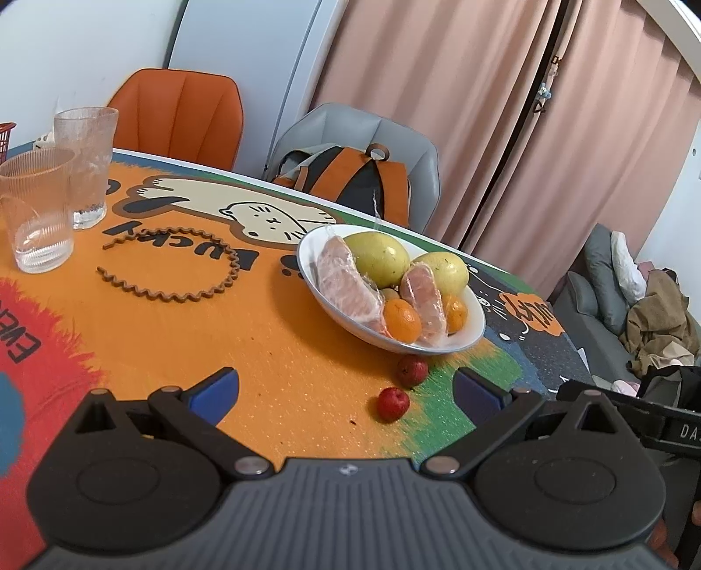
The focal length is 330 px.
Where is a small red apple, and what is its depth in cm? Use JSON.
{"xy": [393, 402], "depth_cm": 22.2}
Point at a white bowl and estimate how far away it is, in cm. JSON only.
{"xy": [315, 240], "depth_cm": 34.1}
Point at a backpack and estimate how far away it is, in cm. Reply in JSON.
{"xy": [354, 179], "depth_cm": 78.1}
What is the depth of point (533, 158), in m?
1.400
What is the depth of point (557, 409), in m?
0.077
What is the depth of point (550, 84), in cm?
116.1
